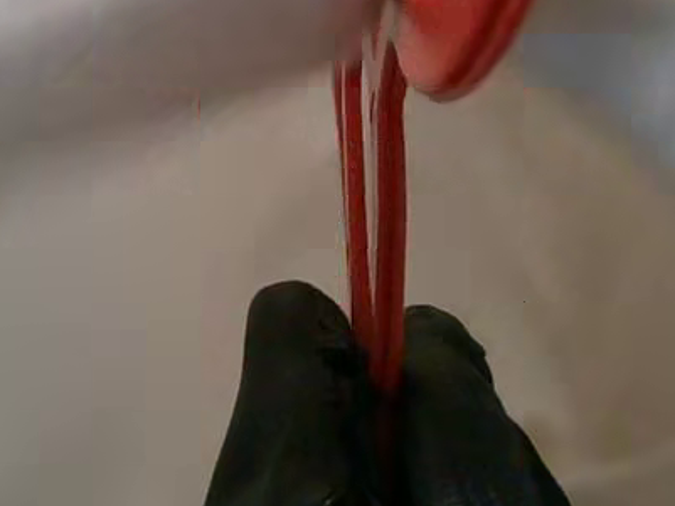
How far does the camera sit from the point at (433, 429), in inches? about 2.6 inches
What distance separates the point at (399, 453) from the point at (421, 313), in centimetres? about 2.5 centimetres
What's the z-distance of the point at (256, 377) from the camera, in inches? about 2.8 inches
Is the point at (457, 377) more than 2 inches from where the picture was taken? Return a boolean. true
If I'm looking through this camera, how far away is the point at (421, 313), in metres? about 0.087 metres
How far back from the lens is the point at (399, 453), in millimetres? about 66 millimetres
